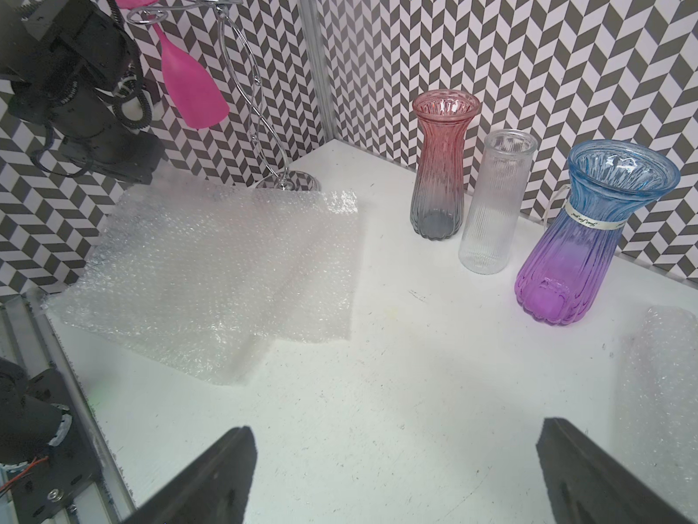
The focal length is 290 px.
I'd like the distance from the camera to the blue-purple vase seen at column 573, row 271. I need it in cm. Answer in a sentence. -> Measured from the camera, the blue-purple vase seen at column 573, row 271 is 33.7cm away.
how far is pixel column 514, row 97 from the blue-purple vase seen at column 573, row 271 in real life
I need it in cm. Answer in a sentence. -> The segment joining the blue-purple vase seen at column 573, row 271 and pixel column 514, row 97 has a length of 32.6cm.
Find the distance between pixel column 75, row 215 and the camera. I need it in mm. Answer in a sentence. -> Pixel column 75, row 215 has a depth from the camera of 568mm.
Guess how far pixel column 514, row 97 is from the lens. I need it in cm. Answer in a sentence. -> The distance from the camera to pixel column 514, row 97 is 50.1cm.
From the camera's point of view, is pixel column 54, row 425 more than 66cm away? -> No.
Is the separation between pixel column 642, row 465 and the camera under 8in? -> No.
